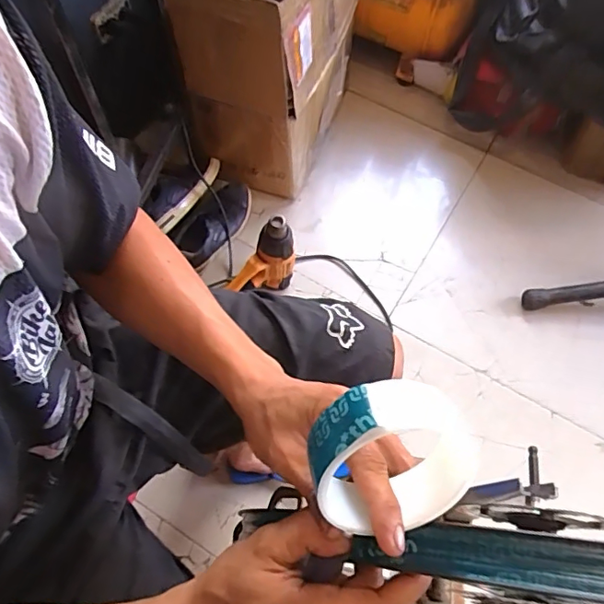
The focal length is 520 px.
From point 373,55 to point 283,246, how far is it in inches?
30.32

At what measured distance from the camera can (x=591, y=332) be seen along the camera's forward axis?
1.186 m

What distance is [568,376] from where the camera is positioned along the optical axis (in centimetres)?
114.1

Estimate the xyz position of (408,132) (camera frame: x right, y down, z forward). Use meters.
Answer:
(0.296, -0.473, 1.451)

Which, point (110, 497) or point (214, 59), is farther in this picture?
point (214, 59)

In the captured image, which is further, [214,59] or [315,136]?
[315,136]

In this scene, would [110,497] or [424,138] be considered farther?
[424,138]

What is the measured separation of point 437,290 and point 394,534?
3.241 ft

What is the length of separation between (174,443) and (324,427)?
0.330 metres

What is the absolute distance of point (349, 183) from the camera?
1.413 m

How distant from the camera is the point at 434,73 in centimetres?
138.8

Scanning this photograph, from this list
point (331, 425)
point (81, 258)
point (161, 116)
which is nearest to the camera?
point (331, 425)

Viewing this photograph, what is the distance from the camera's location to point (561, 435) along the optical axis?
1077mm

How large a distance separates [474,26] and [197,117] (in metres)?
0.679

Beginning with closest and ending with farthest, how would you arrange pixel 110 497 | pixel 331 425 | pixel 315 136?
pixel 331 425 < pixel 110 497 < pixel 315 136

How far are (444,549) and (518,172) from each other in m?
1.299

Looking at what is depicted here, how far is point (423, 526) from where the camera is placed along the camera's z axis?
30.2 cm

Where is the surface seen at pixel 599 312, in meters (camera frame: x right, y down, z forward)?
(0.689, 0.024, 1.206)

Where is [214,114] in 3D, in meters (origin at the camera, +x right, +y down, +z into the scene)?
(-0.193, -0.415, 1.156)

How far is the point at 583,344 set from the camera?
1175 millimetres

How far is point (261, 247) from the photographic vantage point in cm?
102.4

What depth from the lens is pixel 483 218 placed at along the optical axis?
130.4 centimetres

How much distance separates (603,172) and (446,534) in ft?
4.338
